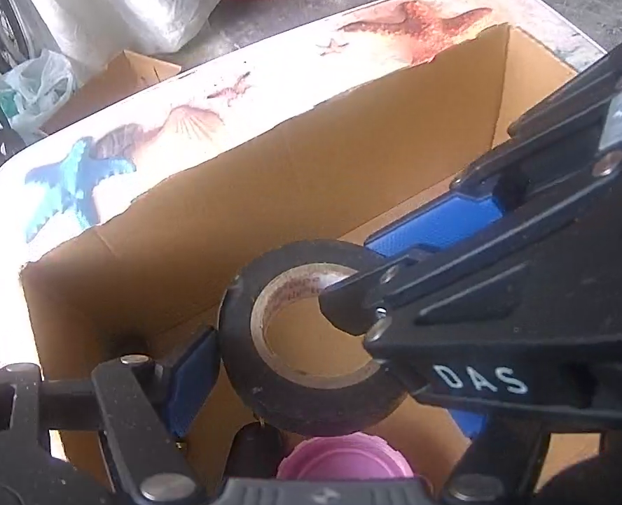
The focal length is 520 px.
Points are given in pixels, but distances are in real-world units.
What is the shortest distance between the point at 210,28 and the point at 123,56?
0.910 feet

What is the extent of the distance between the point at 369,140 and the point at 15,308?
11.63 inches

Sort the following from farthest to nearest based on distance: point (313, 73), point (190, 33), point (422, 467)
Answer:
point (190, 33), point (313, 73), point (422, 467)

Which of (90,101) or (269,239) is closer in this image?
(269,239)

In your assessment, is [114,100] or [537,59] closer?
[537,59]

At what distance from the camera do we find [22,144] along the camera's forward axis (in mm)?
1103

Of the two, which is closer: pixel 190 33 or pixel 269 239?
pixel 269 239

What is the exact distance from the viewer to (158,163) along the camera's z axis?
1.390ft

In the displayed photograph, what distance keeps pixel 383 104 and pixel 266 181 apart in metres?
0.079

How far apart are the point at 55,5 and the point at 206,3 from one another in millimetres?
400

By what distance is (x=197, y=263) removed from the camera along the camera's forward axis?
306 millimetres

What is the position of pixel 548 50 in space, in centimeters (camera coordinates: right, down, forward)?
(13.9, -11.6, 26.7)

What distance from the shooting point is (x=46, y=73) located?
1091mm

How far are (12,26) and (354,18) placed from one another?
1.118 m

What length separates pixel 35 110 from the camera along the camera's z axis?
3.620ft

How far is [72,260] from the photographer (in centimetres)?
25.8

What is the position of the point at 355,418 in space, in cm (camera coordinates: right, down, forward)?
(1.2, 4.5, 13.8)

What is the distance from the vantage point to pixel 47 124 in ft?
3.600

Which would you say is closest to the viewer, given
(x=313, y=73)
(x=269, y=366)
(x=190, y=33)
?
(x=269, y=366)

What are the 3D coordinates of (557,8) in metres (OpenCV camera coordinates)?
(0.678, -0.660, 1.213)

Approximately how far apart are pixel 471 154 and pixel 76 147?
1.153ft

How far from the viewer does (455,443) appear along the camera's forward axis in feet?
0.901

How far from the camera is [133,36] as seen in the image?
1.208 m
